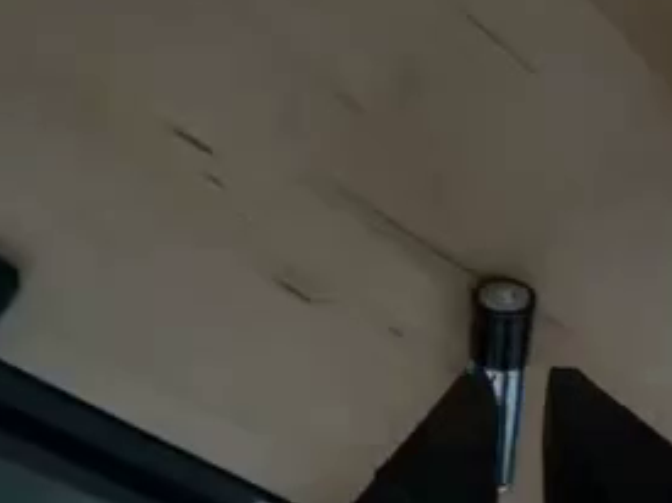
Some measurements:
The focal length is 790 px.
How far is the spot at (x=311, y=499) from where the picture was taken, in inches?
~6.2 inches.
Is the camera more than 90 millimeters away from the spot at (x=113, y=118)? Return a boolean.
True
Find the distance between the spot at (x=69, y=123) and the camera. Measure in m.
~0.114 meters.
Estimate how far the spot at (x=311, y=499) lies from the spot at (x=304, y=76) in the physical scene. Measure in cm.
~8.8 centimeters.
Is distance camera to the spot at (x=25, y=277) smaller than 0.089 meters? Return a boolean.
False
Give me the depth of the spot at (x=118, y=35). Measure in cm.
~10.7 centimeters.
